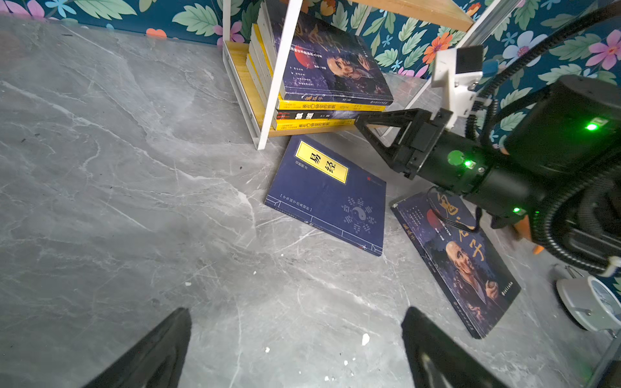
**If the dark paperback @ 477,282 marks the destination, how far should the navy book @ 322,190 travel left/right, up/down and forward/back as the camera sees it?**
9.9 in to the right, 5.4 in down and 0.5 in forward

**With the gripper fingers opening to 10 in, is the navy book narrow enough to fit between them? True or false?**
true

